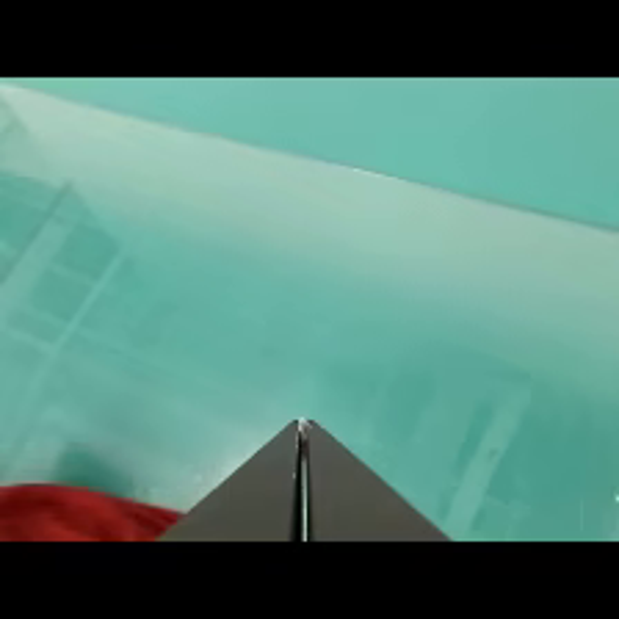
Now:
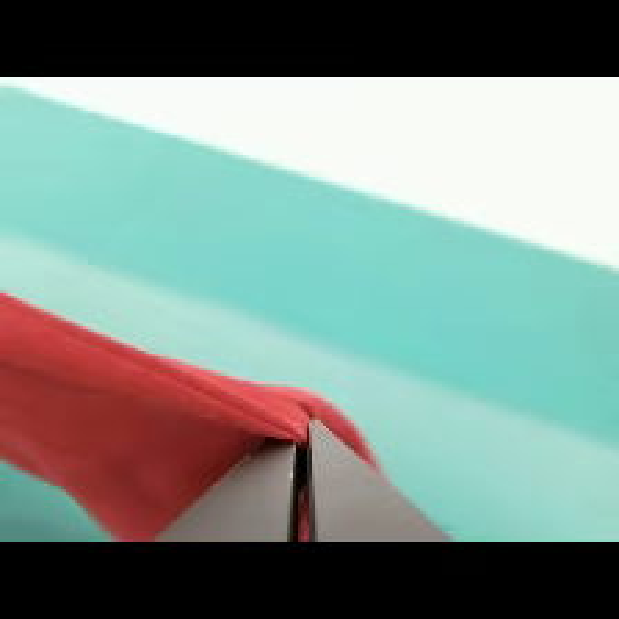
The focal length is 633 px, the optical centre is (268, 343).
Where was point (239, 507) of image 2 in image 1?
on the gripper
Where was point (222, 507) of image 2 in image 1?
on the gripper
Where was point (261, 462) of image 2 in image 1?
on the gripper
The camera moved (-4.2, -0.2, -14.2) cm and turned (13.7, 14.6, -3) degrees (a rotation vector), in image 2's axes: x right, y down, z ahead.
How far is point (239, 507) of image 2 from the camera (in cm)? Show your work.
Same point in image 1: it moves with the camera, so can't triangulate
Estimated depth ≈ 11.5 cm
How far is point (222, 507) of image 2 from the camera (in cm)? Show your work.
Same point in image 1: it moves with the camera, so can't triangulate
Estimated depth ≈ 11.6 cm
